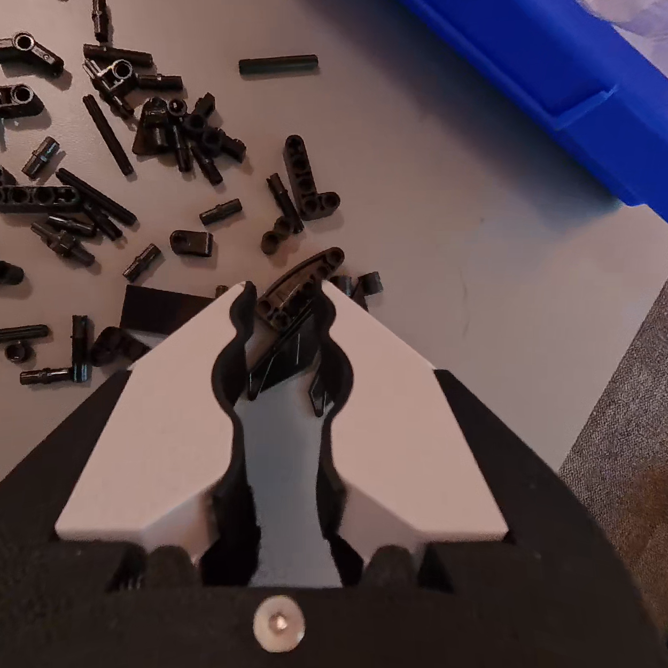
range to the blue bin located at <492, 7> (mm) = 143
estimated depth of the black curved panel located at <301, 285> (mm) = 162
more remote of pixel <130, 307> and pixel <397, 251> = pixel <397, 251>
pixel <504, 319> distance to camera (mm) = 190
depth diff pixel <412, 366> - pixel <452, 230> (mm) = -88
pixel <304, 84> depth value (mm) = 171
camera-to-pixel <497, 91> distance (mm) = 192
